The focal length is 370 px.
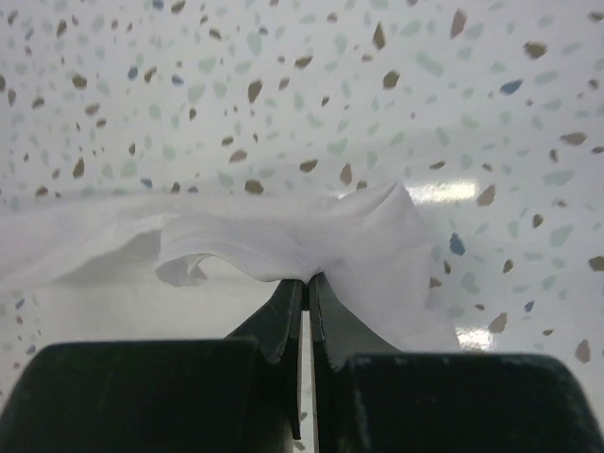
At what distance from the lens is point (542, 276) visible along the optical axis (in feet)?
1.10

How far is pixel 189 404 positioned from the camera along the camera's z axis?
1.19 inches

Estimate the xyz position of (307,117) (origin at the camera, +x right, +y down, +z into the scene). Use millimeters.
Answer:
(-2, -117, 380)

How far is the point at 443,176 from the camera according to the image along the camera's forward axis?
13.94 inches

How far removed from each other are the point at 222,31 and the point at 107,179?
21.1cm

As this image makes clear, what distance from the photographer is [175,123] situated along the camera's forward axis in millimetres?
408

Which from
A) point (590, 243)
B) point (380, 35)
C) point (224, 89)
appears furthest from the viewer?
point (224, 89)

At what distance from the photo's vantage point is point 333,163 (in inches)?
14.73

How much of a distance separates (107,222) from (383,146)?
1.014ft

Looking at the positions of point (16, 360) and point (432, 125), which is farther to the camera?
point (16, 360)

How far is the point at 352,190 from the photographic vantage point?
0.37 m

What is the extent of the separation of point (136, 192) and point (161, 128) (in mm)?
76

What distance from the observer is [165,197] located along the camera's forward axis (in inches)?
16.03

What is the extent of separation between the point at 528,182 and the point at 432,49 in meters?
0.16

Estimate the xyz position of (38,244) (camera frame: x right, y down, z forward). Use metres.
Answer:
(-0.316, 0.015, 0.427)

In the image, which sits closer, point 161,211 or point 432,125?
point 432,125

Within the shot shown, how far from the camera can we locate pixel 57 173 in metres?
0.44
